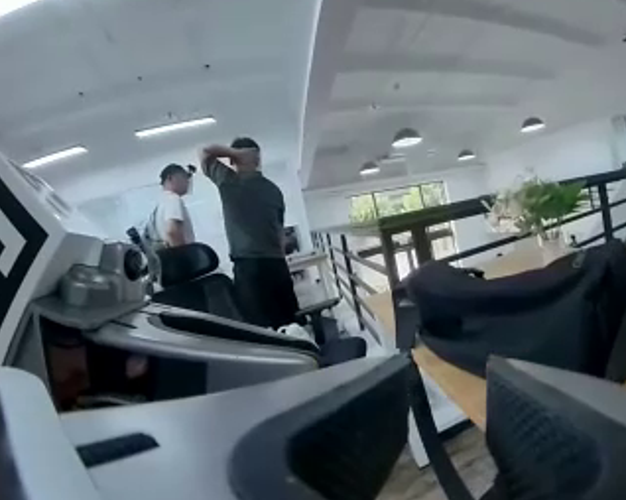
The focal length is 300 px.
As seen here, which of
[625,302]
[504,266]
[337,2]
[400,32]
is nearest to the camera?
[625,302]

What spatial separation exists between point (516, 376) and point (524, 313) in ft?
1.03

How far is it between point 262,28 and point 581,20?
15.457 ft

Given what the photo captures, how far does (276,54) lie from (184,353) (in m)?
4.80

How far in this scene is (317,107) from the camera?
8.937 ft

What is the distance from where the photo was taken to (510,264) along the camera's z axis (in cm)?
88.7

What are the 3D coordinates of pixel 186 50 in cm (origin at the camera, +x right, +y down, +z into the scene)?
(-193.6, -256.8, 376.5)

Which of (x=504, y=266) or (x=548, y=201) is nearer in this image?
(x=548, y=201)

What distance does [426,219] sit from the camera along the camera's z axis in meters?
1.15

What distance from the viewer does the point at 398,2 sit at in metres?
2.89

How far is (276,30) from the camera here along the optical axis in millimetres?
3454

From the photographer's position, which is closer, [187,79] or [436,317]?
[436,317]

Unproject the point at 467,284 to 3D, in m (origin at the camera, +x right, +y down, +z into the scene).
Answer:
(0.234, 0.060, 0.421)

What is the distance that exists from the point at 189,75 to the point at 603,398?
5344mm

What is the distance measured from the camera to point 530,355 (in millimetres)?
271

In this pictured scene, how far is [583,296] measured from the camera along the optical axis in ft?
0.69

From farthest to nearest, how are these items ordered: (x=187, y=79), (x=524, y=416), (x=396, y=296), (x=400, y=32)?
(x=187, y=79) → (x=400, y=32) → (x=396, y=296) → (x=524, y=416)

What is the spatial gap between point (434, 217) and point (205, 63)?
447.8cm

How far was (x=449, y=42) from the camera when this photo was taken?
3613mm

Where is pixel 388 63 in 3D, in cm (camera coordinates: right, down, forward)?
(102.0, -302.0, 421.7)

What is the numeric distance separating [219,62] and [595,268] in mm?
5046

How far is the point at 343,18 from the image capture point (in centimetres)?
140.7

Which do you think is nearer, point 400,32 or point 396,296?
point 396,296
